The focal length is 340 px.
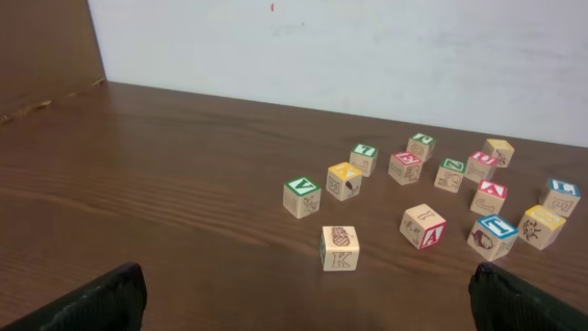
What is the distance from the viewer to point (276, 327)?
0.26m

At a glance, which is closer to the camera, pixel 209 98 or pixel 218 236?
pixel 218 236

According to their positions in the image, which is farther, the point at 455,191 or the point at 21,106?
the point at 21,106

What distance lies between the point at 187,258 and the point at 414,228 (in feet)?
0.72

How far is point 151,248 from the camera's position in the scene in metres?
0.32

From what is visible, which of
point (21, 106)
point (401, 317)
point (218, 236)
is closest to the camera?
point (401, 317)

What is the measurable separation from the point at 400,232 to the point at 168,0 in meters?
0.55

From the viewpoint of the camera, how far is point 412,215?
13.09 inches

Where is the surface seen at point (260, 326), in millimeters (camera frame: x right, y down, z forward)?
(-25, 124, 261)

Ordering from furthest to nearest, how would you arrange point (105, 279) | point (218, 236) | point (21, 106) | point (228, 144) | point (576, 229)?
point (21, 106) → point (228, 144) → point (576, 229) → point (218, 236) → point (105, 279)

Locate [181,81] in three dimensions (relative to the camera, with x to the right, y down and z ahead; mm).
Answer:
(-221, -165, 672)

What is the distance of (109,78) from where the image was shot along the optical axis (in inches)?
27.86

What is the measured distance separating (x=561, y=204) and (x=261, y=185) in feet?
1.17

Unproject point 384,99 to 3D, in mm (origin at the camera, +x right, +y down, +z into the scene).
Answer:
(161, -117, 595)

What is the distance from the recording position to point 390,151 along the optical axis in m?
0.50

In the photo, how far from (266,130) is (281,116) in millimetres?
62

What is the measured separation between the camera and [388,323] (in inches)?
10.53

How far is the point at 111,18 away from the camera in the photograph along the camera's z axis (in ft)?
2.10

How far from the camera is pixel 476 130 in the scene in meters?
0.58

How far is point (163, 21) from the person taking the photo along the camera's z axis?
0.62 m

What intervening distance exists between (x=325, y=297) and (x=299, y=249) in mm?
58

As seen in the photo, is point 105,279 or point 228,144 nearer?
point 105,279

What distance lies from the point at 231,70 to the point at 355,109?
0.24 meters
